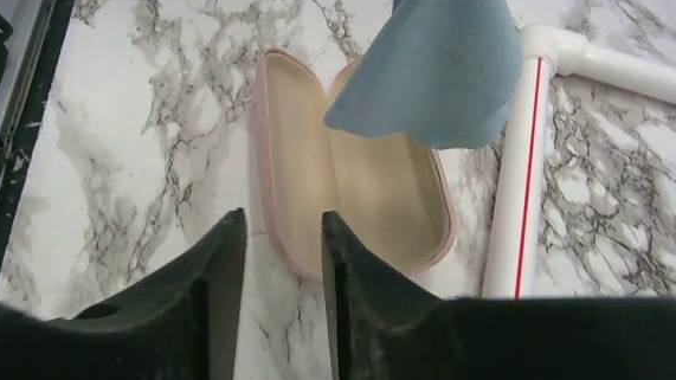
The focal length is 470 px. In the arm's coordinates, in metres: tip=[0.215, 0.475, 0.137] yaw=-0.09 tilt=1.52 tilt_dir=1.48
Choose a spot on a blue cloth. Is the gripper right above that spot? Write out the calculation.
Blue cloth: at (435, 78)
Where the gripper would land: (269, 337)
Offset right in the image ≈ 0.056 m
Offset up in the image ≈ 0.057 m
Image right, in the arm's axes = (cos(yaw), sin(yaw)) = (cos(-0.09), sin(-0.09)) = (0.996, -0.090)
Image up, in the arm's axes = (-sin(yaw), cos(yaw)) = (0.090, 0.996)
Move = offset right × image right + offset up × image up = 0.056 × (0.996, -0.090) + 0.057 × (0.090, 0.996) = (0.061, 0.052) m
Target = tip + move = (0.215, 0.475) + (0.061, 0.052) = (0.276, 0.527) m
Length of the move = √(0.061² + 0.052²) = 0.080 m
Lined up (within 0.02 m)? 0.080 ≥ 0.02, so no
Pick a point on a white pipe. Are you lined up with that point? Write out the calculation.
White pipe: at (508, 276)
Where the gripper would land: (269, 337)
Offset right in the image ≈ 0.124 m
Offset up in the image ≈ 0.024 m
Image right, in the arm's axes = (cos(yaw), sin(yaw)) = (cos(-0.09), sin(-0.09)) = (0.996, -0.090)
Image up, in the arm's axes = (-sin(yaw), cos(yaw)) = (0.090, 0.996)
Move = offset right × image right + offset up × image up = 0.124 × (0.996, -0.090) + 0.024 × (0.090, 0.996) = (0.126, 0.013) m
Target = tip + move = (0.215, 0.475) + (0.126, 0.013) = (0.341, 0.488) m
Length of the move = √(0.126² + 0.013²) = 0.127 m
Lined up (within 0.02 m)? 0.127 ≥ 0.02, so no
